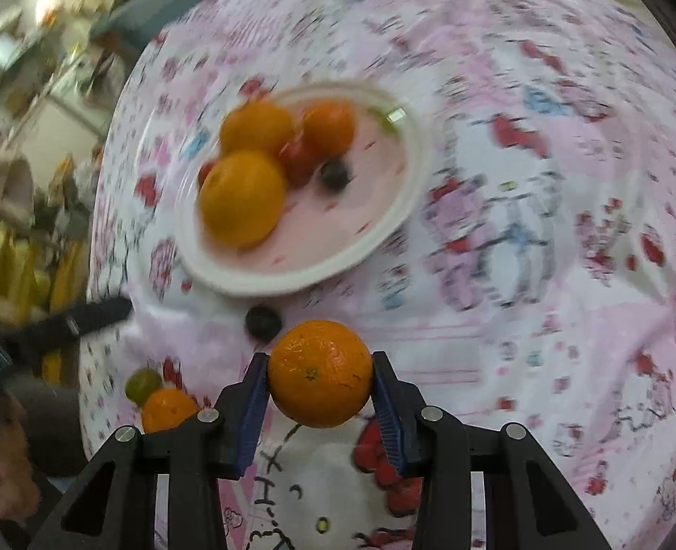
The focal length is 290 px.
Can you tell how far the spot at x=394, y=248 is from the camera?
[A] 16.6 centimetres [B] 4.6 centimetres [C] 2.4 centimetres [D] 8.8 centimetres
[A]
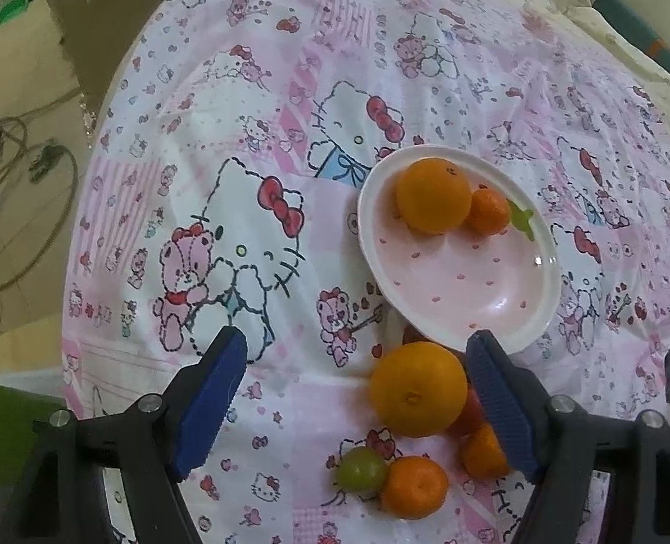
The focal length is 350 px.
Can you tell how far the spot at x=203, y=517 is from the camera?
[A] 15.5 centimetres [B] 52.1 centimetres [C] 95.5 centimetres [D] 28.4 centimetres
[A]
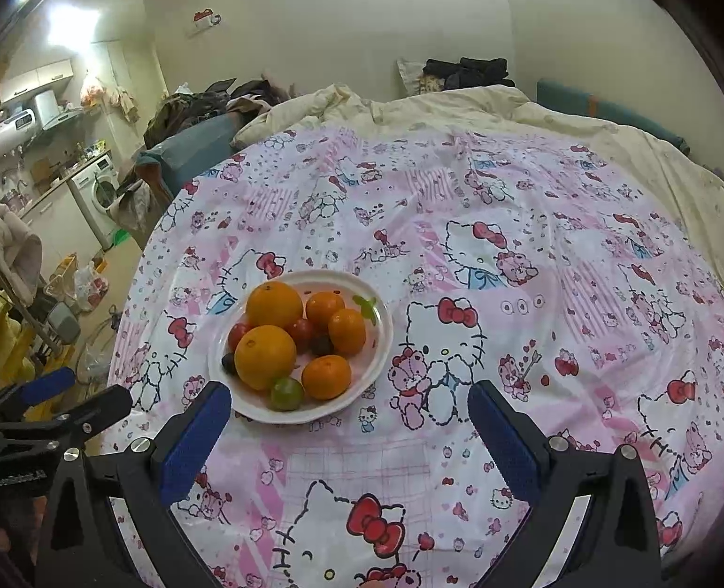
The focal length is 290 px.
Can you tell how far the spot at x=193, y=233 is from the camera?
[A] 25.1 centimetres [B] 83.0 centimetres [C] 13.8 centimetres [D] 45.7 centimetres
[D]
